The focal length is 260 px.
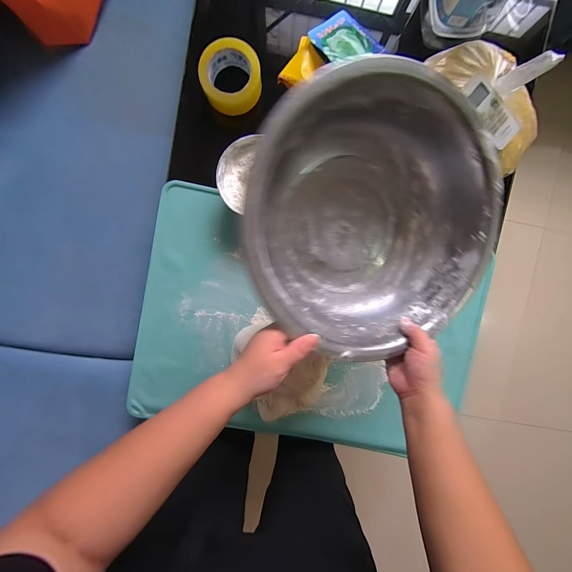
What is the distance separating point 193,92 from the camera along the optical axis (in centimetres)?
52.3

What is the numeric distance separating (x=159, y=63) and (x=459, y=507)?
89.4cm

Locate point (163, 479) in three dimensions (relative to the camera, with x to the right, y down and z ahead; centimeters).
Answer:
(-11.8, 18.7, 25.4)

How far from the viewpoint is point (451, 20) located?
1.609 ft

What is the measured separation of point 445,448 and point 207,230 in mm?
510

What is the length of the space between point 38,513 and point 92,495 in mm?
38

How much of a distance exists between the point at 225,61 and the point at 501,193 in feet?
1.717

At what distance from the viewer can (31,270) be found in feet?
2.026

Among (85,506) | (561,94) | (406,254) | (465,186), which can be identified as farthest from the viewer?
(561,94)

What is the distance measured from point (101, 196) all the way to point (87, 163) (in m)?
0.069

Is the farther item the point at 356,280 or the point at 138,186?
the point at 138,186

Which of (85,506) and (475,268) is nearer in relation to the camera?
(85,506)

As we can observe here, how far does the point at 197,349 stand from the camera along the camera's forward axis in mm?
554

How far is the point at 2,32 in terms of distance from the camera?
50.1cm

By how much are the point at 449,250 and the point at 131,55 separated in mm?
738

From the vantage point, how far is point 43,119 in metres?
0.538

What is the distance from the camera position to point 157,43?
562mm

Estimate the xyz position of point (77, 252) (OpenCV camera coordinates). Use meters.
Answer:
(-0.471, -0.075, 0.594)

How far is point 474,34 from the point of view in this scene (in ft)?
1.753

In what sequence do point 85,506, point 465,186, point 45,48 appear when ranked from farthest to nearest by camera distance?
1. point 45,48
2. point 465,186
3. point 85,506

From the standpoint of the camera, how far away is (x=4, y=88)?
533 millimetres

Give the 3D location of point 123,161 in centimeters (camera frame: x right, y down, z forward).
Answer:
(-35.2, -27.1, 57.0)
